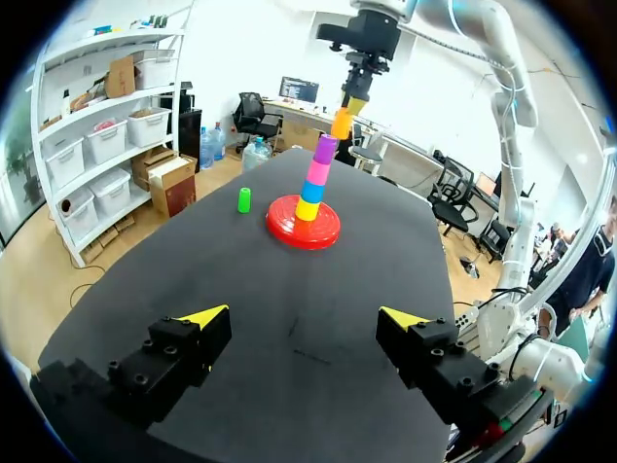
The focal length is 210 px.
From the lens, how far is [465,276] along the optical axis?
64.83 inches

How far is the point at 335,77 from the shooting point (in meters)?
2.16

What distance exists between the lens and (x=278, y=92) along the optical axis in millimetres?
2589

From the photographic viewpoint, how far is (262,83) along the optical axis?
2406mm

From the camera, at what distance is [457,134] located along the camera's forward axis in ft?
6.23

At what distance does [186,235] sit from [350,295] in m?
0.34

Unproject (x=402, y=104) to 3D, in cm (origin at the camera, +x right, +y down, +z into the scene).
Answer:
(117.1, -161.0, 202.5)

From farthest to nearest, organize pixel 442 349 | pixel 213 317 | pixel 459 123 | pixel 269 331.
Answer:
pixel 459 123 → pixel 269 331 → pixel 213 317 → pixel 442 349

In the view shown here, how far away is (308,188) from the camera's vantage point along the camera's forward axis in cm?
41.6

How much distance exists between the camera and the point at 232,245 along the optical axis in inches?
14.89

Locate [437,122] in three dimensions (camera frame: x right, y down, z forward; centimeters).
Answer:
(162.4, -140.2, 195.0)

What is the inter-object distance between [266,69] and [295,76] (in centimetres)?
46.4

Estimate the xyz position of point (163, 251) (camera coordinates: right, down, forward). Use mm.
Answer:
(-274, 36, 318)

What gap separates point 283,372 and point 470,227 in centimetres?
326.0

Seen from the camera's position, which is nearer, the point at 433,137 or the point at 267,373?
the point at 267,373

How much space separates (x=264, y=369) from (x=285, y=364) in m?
0.03

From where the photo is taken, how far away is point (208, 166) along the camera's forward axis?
6.688ft

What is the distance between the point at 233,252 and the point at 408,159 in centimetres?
266.0

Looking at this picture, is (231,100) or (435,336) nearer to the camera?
(435,336)

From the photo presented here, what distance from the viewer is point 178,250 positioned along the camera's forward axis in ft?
1.09

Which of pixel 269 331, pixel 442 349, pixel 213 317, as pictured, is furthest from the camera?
pixel 269 331

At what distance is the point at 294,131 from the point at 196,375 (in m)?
1.94

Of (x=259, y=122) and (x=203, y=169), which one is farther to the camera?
(x=259, y=122)
